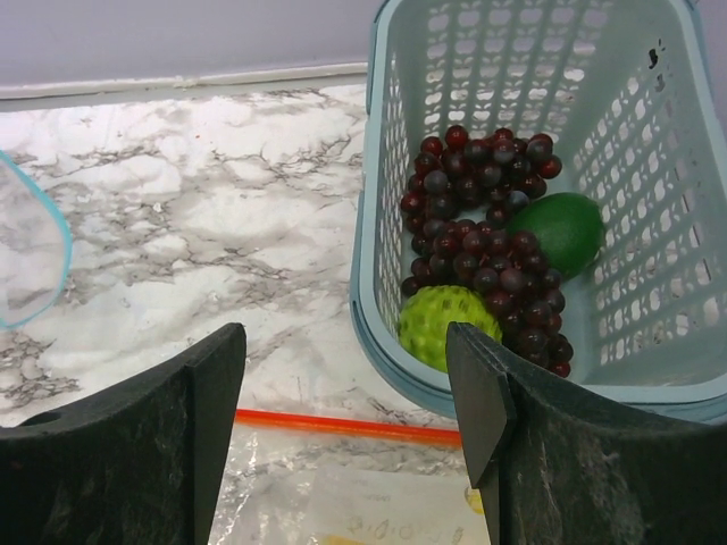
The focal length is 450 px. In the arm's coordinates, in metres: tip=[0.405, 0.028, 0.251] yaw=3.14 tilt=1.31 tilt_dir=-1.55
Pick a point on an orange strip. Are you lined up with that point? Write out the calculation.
Orange strip: at (412, 434)
Where the gripper would land if lowered vertically: (381, 417)
Offset right in the picture: about 0.025 m
Offset up in the picture: about -0.015 m
Picture right, in the arm's axes = (cos(yaw), sin(yaw)) = (cos(3.14), sin(3.14)) = (-1.000, 0.002)
Picture up, in the arm's axes = (-sin(yaw), cos(yaw)) = (-0.002, -1.000)
Move = offset right * picture right + offset up * picture up = 0.025 * (-1.000, 0.002) + (-0.015) * (-0.002, -1.000) = (-0.025, 0.015) m
Goal = tip + move = (0.405, 0.028) + (-0.025, 0.015) = (0.380, 0.043) m
Distance to move = sqrt((-0.025)^2 + 0.015^2) = 0.029 m
Lined up (within 0.02 m)? 0.029 >= 0.02, so no
